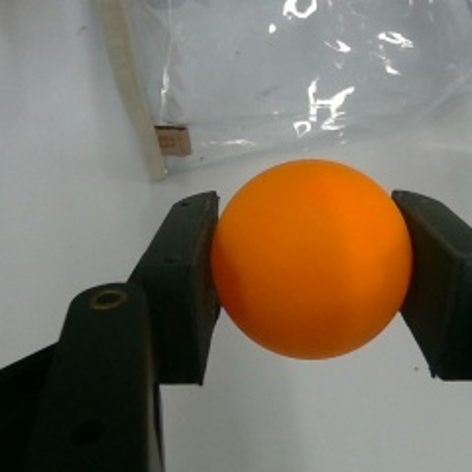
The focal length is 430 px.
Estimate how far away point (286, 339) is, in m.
0.087
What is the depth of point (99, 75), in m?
0.291
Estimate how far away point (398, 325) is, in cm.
26.1
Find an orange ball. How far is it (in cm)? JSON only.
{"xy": [313, 256], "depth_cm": 8.3}
